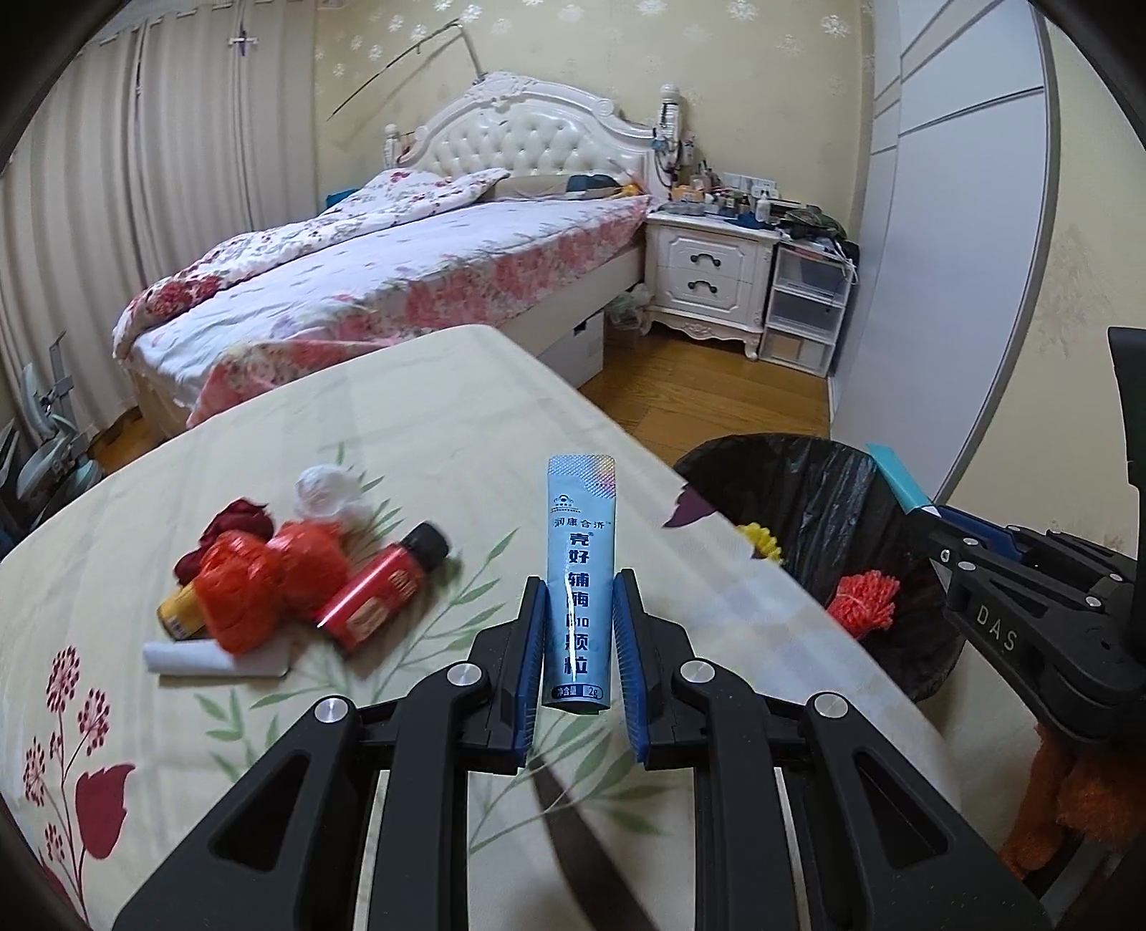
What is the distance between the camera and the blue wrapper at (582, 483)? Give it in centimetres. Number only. 14.3
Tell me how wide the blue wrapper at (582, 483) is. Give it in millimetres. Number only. 17
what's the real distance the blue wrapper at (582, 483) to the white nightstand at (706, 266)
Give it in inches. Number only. 67.7
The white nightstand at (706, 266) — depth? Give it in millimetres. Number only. 1550
